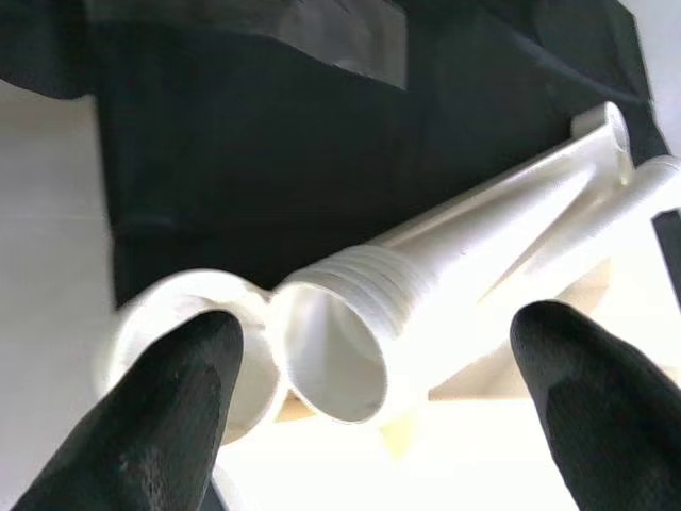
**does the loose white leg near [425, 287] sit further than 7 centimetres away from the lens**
yes

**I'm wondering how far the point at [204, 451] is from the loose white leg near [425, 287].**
around 8.6 centimetres

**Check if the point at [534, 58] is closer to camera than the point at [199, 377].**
no

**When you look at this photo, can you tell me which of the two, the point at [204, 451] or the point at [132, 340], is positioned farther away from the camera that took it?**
the point at [132, 340]

